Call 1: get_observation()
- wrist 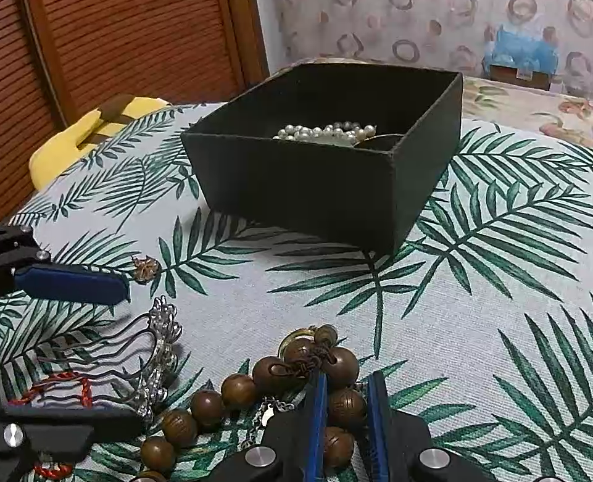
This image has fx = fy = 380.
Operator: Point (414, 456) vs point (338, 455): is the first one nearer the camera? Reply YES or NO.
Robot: YES
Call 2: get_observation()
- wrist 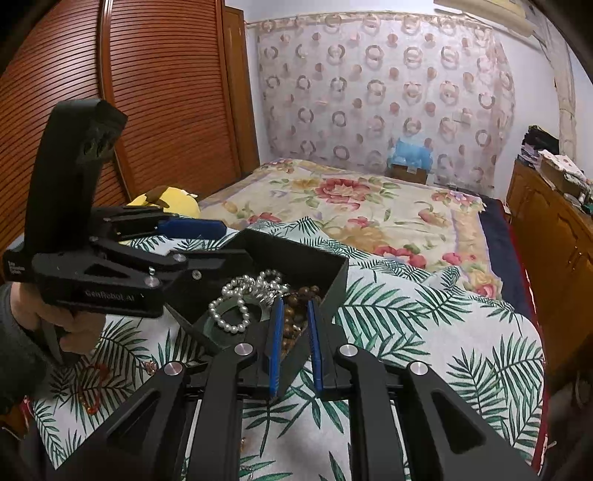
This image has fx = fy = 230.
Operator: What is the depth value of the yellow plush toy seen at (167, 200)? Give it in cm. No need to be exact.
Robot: 67
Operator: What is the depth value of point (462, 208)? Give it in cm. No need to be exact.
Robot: 91
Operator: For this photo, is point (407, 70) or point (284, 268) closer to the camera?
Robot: point (284, 268)
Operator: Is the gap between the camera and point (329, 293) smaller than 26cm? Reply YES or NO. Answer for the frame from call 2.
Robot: YES
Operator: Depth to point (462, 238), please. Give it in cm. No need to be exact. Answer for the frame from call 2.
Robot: 73
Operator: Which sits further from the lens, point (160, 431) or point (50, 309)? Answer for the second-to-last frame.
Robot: point (50, 309)
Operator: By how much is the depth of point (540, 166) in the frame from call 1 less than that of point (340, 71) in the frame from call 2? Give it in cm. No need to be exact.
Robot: 124
